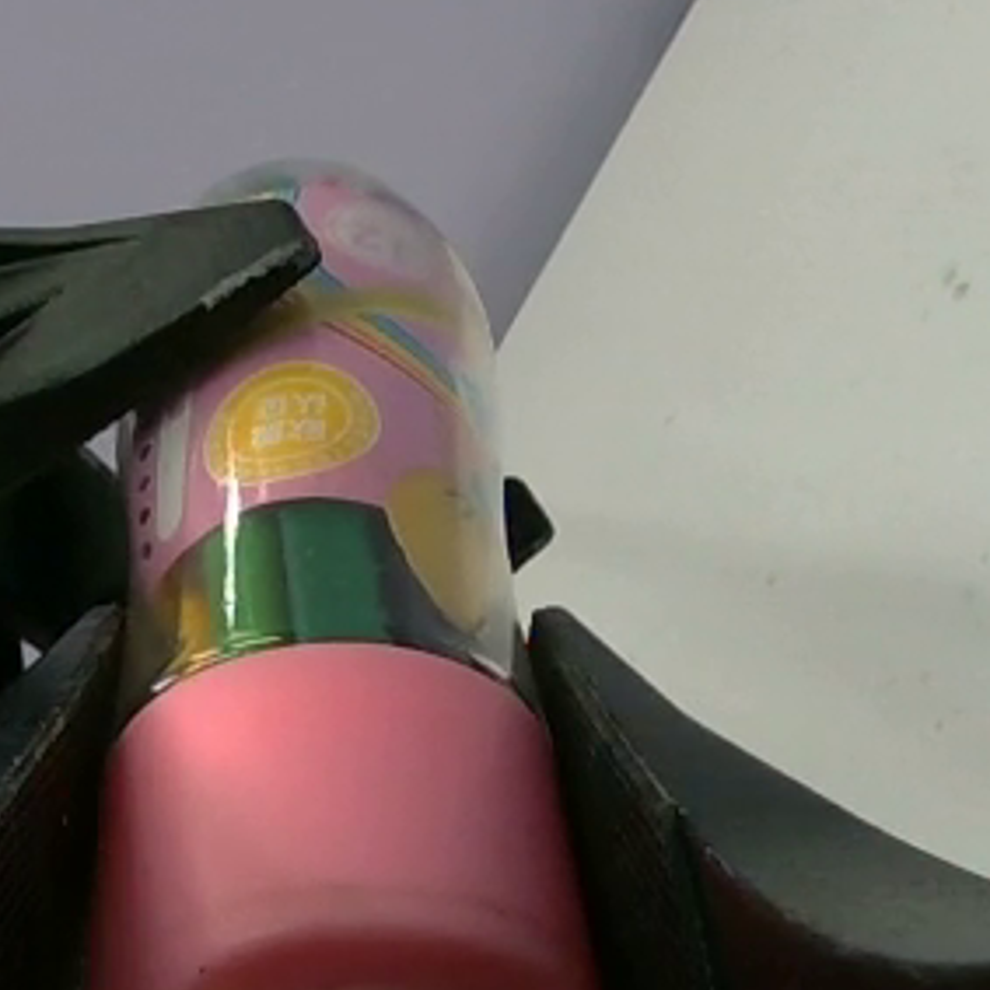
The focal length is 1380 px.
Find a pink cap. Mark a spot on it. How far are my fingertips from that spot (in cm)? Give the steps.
Where the fingertips would meet: pixel (336, 621), depth ≈ 14.9 cm
Pink cap: pixel (341, 974), depth ≈ 9.3 cm
Ahead = object depth − fingertip depth = 9.3 − 14.9 = -5.6 cm
Right of the fingertips ≈ 0.1 cm
Down from the fingertips ≈ 1.7 cm
Distance = √(ahead² + right² + down²) = √((-5.6)² + 0.1² + 1.7²) = 5.9 cm
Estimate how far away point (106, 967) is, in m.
0.10
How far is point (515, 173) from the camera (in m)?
0.84
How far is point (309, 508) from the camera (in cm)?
12.8
